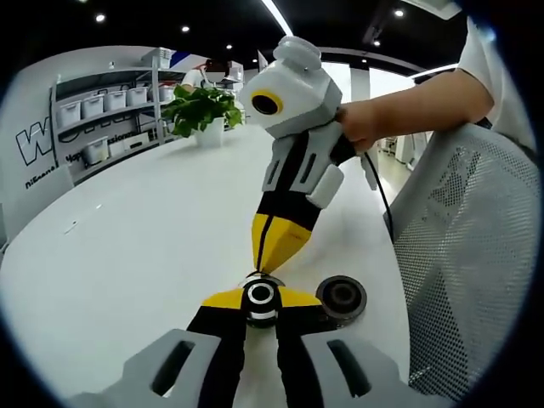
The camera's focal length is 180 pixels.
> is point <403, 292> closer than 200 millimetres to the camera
yes
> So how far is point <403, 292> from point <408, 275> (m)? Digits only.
0.035
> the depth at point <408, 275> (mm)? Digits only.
144
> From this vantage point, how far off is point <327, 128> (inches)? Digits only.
5.1
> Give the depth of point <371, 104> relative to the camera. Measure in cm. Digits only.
15.3
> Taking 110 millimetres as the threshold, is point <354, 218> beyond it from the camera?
yes
